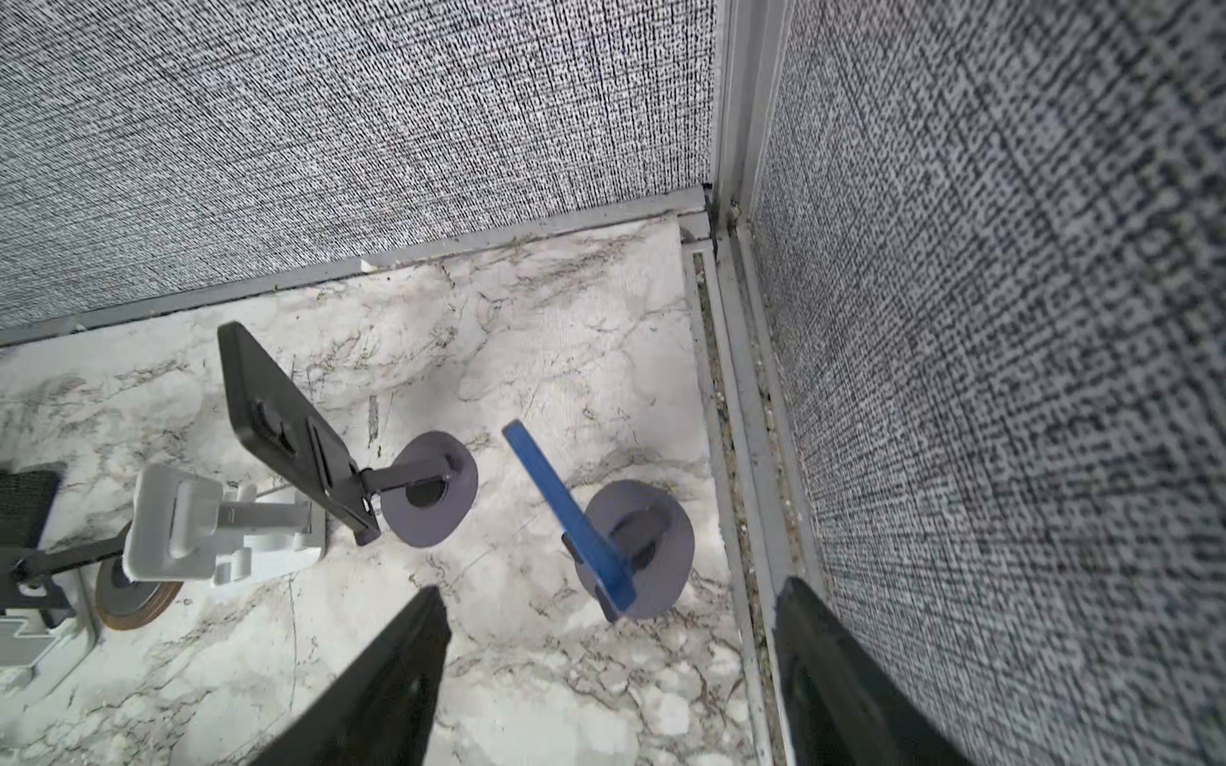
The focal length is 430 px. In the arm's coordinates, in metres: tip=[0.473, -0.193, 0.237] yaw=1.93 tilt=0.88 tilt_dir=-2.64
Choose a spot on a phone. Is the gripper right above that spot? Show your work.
Phone: pixel (564, 511)
Going straight down, the gripper lands at: (611, 598)
Offset right in the image ≈ -0.014 m
Offset up in the image ≈ 0.023 m
Image right, in the arm's axes = (cos(yaw), sin(yaw)) = (cos(1.93), sin(1.93)) = (-0.352, 0.936)
Image up, in the arm's axes = (-sin(yaw), cos(yaw)) = (-0.936, -0.352)
Move = offset right · image right + offset up · image up = -0.014 · (-0.352, 0.936) + 0.023 · (-0.936, -0.352) = (-0.017, -0.021) m
Goal = tip + move = (0.473, -0.193) + (-0.017, -0.021) = (0.456, -0.214) m
Length of the move = √((-0.017)² + (-0.021)²) = 0.027 m
Lined up (within 0.02 m)? 0.027 ≥ 0.02, so no
